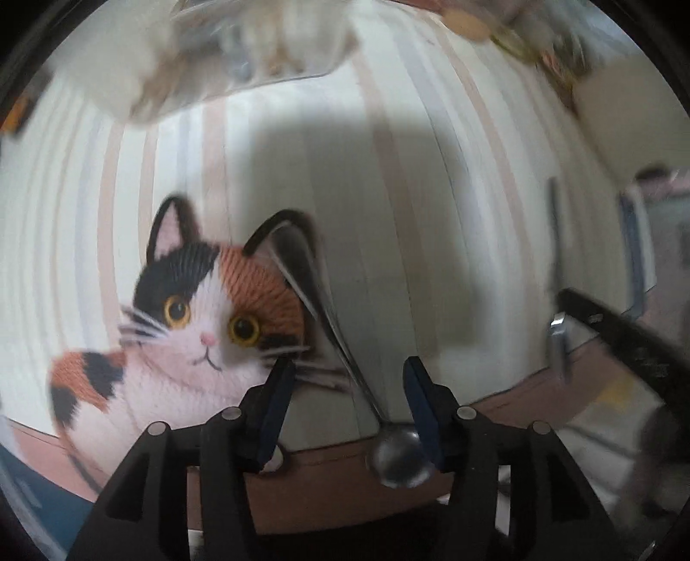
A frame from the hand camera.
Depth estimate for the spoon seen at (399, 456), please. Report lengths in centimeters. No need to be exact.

13 cm

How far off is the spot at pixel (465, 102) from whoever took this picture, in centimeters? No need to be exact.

15 cm

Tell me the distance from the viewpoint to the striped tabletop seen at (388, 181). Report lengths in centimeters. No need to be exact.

14 cm

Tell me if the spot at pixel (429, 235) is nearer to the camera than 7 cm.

No

